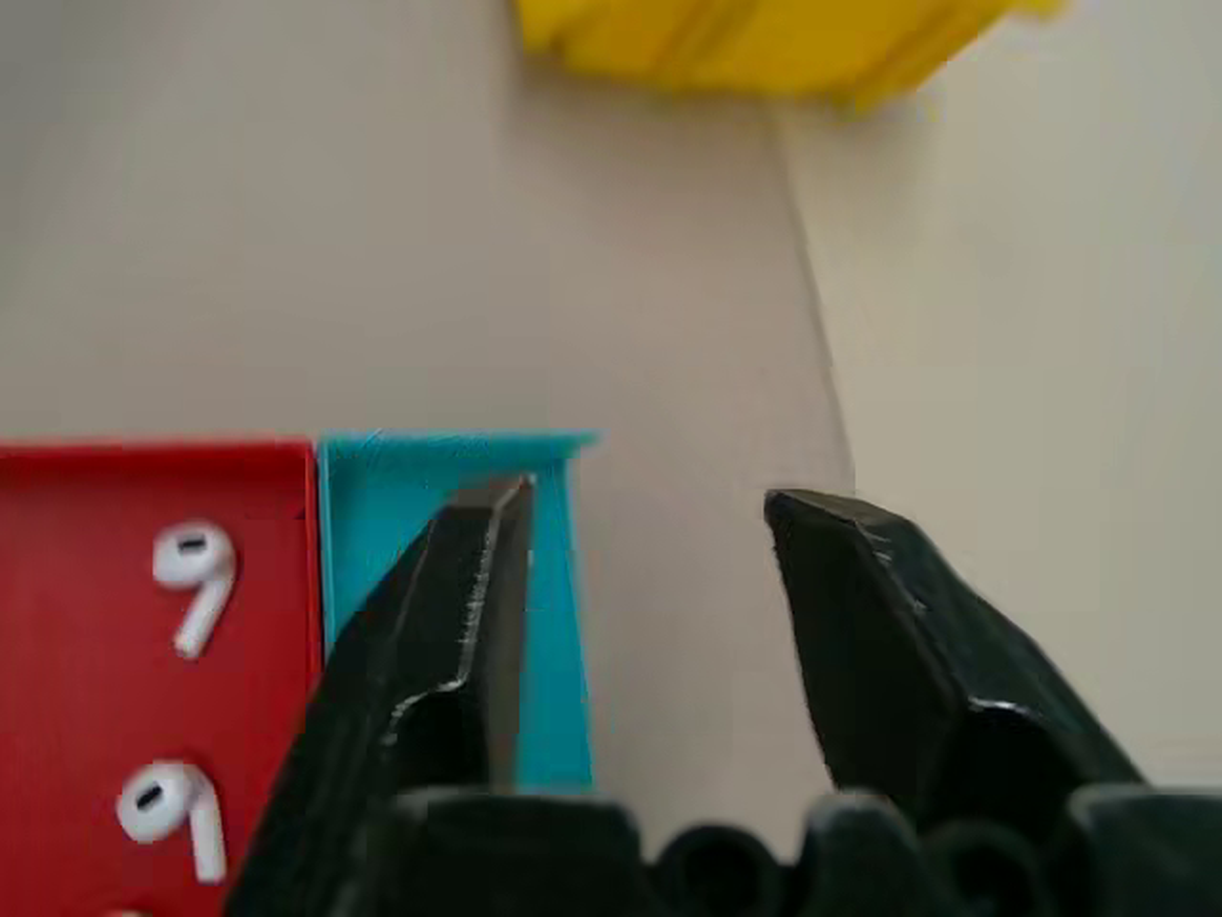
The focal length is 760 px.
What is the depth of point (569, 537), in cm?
20.4
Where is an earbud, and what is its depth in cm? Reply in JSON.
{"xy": [167, 793], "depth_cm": 16.3}
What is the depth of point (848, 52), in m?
0.245
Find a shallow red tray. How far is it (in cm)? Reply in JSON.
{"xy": [100, 698], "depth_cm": 16.6}
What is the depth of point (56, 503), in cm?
16.9
